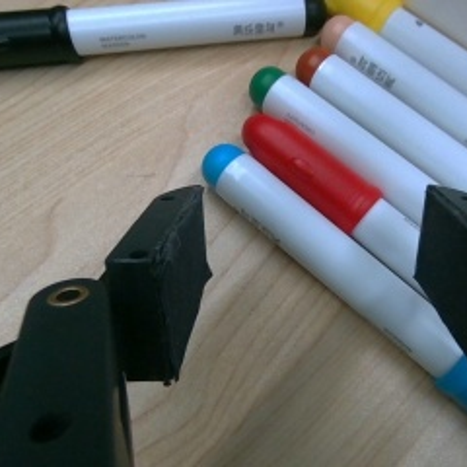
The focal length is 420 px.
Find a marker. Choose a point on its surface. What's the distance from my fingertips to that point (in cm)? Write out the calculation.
Where the fingertips would meet: at (306, 215), depth ~ 10.8 cm
Marker: at (374, 292), depth ~ 11.2 cm
Forward = object depth - fingertip depth = 11.2 - 10.8 = 0.4 cm
Right of the fingertips ~ 1.8 cm
Down from the fingertips ~ 2.0 cm
Distance = sqrt(forward**2 + right**2 + down**2) = sqrt(0.4**2 + 1.8**2 + 2.0**2) = 2.7 cm
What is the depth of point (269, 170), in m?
0.13
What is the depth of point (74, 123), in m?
0.14
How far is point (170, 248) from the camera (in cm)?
7.5
